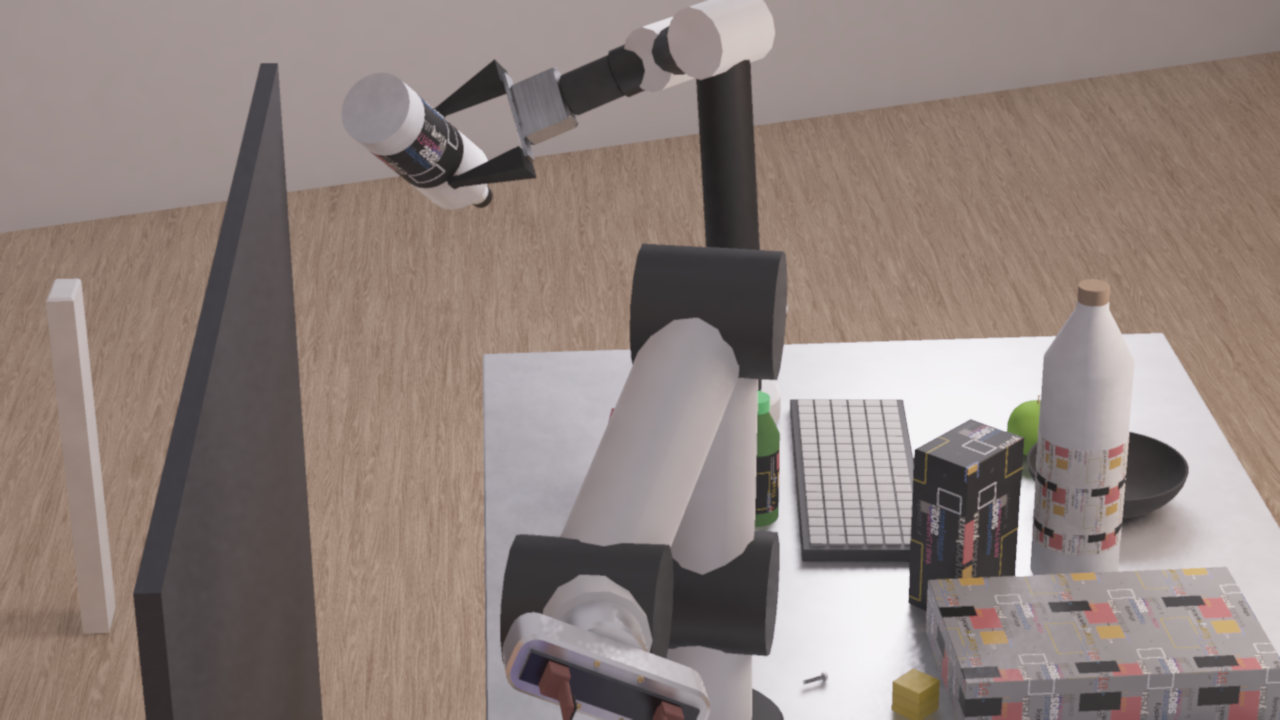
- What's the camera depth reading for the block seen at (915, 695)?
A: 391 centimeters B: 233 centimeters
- B
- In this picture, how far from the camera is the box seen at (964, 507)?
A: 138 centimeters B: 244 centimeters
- B
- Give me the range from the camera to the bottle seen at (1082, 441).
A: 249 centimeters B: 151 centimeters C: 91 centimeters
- A
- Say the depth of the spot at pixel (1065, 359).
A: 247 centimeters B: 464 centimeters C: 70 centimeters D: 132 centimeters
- A
